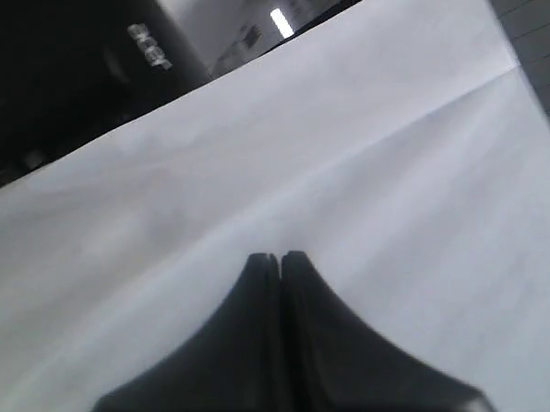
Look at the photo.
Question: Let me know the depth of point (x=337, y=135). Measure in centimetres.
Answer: approximately 70.0 centimetres

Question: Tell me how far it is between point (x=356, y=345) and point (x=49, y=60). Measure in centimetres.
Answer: approximately 71.3 centimetres

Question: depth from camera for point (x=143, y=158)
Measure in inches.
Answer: approximately 25.0 inches

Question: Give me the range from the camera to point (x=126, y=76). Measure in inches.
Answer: approximately 26.7 inches

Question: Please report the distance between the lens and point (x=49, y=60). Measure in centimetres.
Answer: approximately 65.5 centimetres

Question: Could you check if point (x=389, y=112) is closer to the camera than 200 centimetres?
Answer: yes

